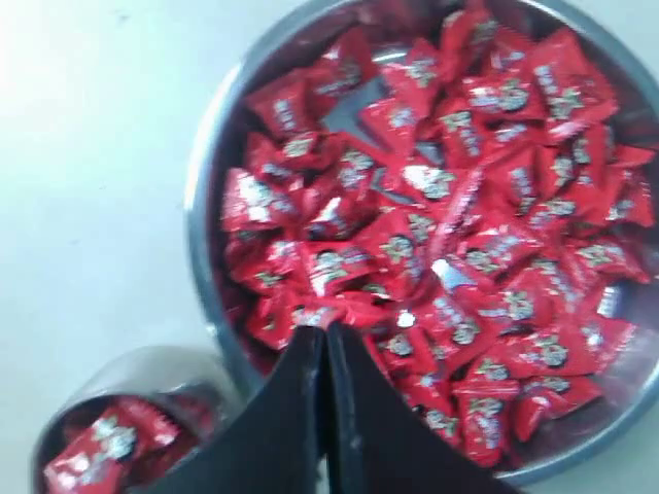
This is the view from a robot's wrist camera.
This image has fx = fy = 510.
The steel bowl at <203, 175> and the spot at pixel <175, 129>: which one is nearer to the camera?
the steel bowl at <203, 175>

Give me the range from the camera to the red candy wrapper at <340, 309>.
0.231 m

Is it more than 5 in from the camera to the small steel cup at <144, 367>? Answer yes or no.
yes

